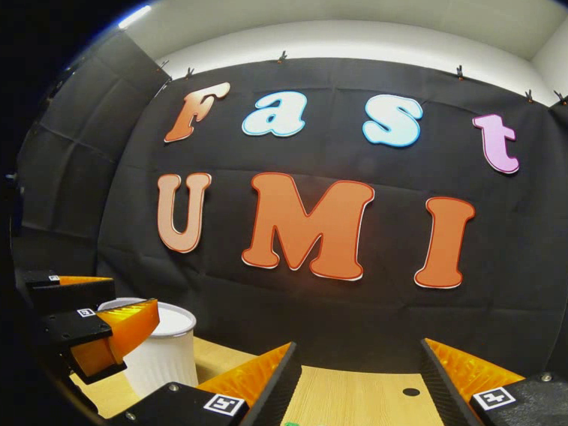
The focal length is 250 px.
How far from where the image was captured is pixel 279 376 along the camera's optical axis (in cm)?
9.2

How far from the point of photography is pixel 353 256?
0.658 meters

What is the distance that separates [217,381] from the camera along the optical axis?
84mm

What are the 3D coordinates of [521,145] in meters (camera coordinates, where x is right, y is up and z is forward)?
(0.833, 0.352, 0.574)

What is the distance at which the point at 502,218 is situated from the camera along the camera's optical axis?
0.553 m

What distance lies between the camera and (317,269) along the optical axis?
678mm

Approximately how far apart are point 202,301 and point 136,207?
1.632 ft

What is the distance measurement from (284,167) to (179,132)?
0.543 metres

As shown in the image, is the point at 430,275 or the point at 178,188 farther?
the point at 178,188

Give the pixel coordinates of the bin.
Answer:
[158, 358]

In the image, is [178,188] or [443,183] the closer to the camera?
[443,183]

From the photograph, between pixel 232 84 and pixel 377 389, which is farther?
pixel 232 84

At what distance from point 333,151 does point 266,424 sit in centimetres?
76.3

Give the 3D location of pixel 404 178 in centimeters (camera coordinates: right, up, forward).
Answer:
(34.7, 12.7, 66.6)

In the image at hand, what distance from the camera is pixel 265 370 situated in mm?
99

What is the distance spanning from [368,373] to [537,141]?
3.898 feet

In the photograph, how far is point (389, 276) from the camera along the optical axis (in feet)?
2.038

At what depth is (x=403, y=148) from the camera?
0.686 meters
